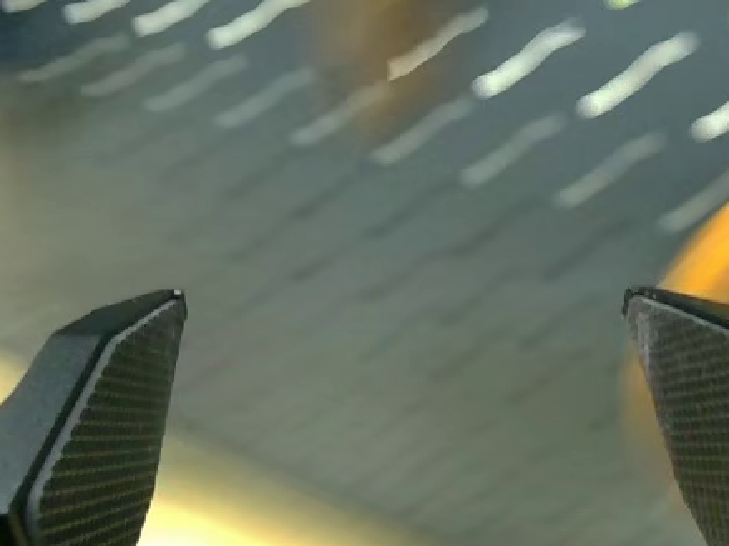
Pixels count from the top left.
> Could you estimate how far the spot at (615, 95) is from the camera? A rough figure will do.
approx. 15 cm
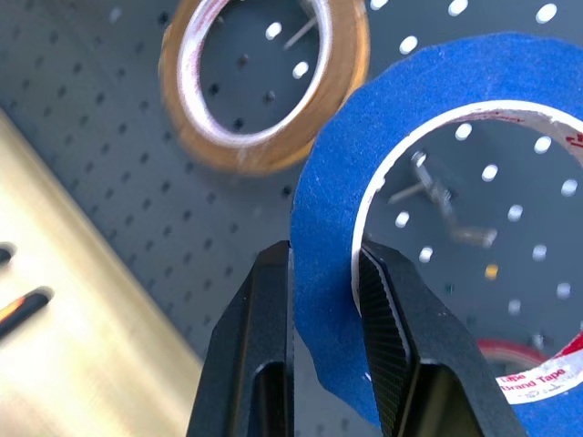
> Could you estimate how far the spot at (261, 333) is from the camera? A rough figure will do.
approx. 6 cm
